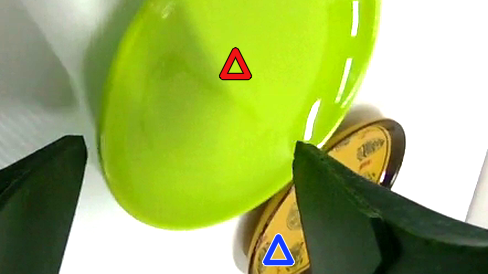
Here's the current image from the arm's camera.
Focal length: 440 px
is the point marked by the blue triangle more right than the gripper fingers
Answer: Yep.
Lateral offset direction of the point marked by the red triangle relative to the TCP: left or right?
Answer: right
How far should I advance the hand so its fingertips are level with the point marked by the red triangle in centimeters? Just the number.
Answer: 4.7
